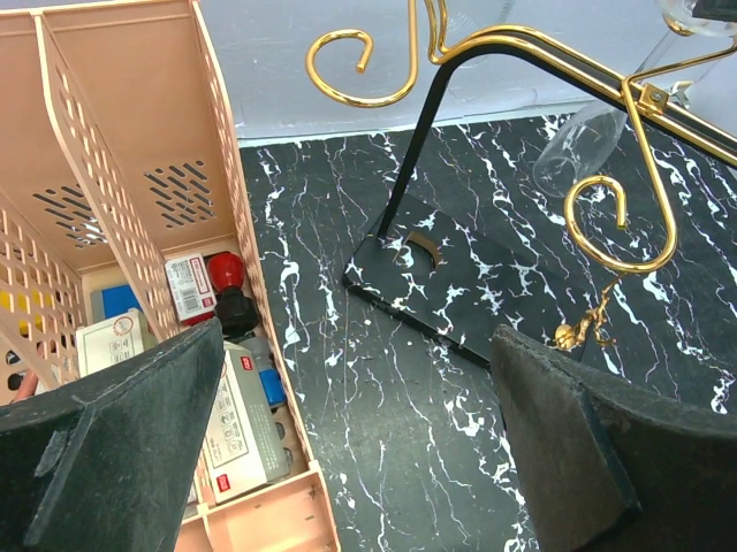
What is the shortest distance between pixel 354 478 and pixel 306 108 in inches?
16.99

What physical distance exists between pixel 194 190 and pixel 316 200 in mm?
171

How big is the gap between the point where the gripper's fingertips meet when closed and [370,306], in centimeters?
33.5

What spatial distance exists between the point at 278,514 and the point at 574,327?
35.0 centimetres

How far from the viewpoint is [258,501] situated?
35.8 centimetres

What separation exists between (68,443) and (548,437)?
0.095 meters

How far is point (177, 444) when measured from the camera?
0.113m

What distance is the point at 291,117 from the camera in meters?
0.573

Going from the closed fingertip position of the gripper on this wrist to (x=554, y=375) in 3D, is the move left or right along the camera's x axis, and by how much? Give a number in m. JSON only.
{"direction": "right", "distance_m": 0.044}

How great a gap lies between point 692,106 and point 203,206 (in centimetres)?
82.2

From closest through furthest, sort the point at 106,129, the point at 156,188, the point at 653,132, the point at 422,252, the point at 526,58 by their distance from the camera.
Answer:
the point at 526,58 < the point at 106,129 < the point at 156,188 < the point at 422,252 < the point at 653,132

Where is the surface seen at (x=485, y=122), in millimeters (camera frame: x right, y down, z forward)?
(177, -221, 636)

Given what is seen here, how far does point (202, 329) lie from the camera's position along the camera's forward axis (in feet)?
0.437

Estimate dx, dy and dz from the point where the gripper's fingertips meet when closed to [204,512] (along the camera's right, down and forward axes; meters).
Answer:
(-0.102, 0.137, 0.150)

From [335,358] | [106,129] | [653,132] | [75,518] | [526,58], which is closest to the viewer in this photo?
[75,518]

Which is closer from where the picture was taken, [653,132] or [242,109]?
[242,109]

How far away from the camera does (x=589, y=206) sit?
1.939 feet

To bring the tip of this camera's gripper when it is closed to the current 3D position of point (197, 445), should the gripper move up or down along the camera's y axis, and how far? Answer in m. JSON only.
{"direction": "down", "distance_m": 0.028}

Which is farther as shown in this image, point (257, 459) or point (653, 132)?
point (653, 132)

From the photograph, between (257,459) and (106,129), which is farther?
(257,459)

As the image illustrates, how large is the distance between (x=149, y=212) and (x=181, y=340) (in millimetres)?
318

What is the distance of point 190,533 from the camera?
34.5 cm

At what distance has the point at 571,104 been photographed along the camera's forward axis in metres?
0.681

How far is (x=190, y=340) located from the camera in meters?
0.123

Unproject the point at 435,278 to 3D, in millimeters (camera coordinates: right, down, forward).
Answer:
(82, 0, 489)

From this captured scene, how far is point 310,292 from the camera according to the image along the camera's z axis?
0.482 meters

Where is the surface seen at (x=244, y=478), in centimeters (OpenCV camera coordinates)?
(-8.9, 15.4, 34.6)
